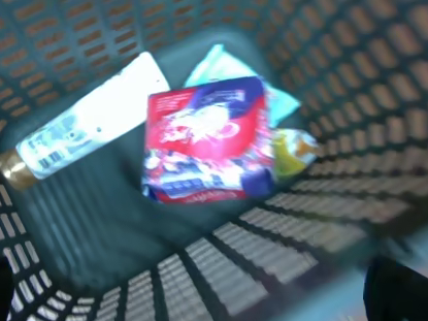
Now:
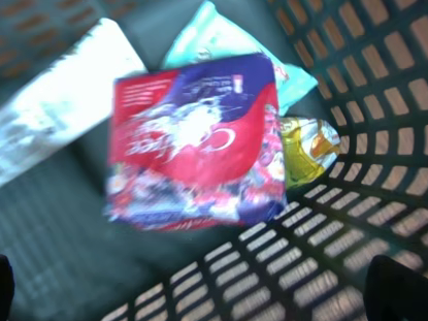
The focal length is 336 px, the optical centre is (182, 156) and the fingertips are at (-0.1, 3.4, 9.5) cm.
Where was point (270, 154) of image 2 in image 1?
[263, 140]
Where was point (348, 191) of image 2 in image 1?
[322, 180]
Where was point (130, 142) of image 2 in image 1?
[163, 134]
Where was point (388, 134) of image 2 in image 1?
[349, 137]
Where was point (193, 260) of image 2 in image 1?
[203, 236]
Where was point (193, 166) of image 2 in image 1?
[209, 148]
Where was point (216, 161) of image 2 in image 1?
[225, 144]
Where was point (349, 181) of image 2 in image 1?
[323, 174]
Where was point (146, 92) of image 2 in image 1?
[173, 101]
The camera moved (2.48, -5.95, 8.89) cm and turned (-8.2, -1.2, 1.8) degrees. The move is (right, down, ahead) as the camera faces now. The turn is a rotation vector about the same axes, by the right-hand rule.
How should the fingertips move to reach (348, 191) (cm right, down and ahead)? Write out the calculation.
Same point in image 1: (322, 180)
Lens distortion: small
With the camera's turn undone = (322, 180) rotated by (8.2, 1.2, -1.8) degrees = (330, 127)
Parallax in y = 127 - 191 = -64 px
Pixels from centre = 127 - 156 = -29 px
Depth = (focal length * move down - pixels from centre * move ahead) / parallax = (336 * (-5.95) - (-29) * 8.89) / (-64) = (-1999.2 - (-257.81)) / (-64) = -1741.39 / (-64) = 27.2 cm
Right of the camera = (x - centre x) * depth / focal length = (348 - 182) * 27.2 / 336 = 13.4 cm
Down from the camera = (y - centre y) * depth / focal length = (191 - 156) * 27.2 / 336 = 2.8 cm
Offset = (right, down, depth) - fingertips = (13.4, 2.8, 27.2) - (-0.1, 3.4, 9.5) = (13.5, -0.6, 17.7) cm
Between the fingers? no
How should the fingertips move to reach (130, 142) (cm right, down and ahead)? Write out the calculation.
Same point in image 1: (163, 134)
Lens distortion: small
With the camera's turn undone = (163, 134) rotated by (8.2, 1.2, -1.8) degrees = (168, 85)
Parallax in y = 85 - 142 = -57 px
Pixels from centre = 85 - 156 = -71 px
Depth = (focal length * move down - pixels from centre * move ahead) / parallax = (336 * (-5.95) - (-71) * 8.89) / (-57) = (-1999.2 - (-631.19)) / (-57) = -1368.01 / (-57) = 24.0 cm
Right of the camera = (x - centre x) * depth / focal length = (130 - 182) * 24.0 / 336 = -3.7 cm
Down from the camera = (y - centre y) * depth / focal length = (142 - 156) * 24.0 / 336 = -1.0 cm
Offset = (right, down, depth) - fingertips = (-3.7, -1.0, 24.0) - (-0.1, 3.4, 9.5) = (-3.6, -4.4, 14.5) cm
Between the fingers? no
